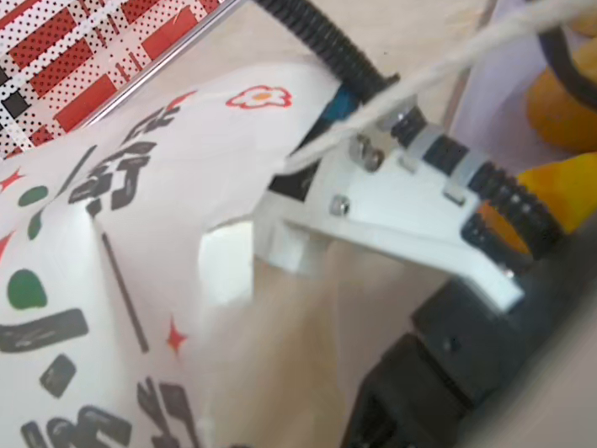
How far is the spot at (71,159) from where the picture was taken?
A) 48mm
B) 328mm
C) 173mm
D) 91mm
C) 173mm

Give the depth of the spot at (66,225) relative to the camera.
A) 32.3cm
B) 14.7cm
B) 14.7cm

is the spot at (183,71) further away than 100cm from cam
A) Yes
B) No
B) No

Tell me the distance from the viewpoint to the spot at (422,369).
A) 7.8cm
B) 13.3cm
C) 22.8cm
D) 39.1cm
B) 13.3cm

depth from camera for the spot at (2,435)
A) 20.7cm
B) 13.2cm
B) 13.2cm

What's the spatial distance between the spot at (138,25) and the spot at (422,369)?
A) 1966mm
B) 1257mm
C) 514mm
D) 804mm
C) 514mm

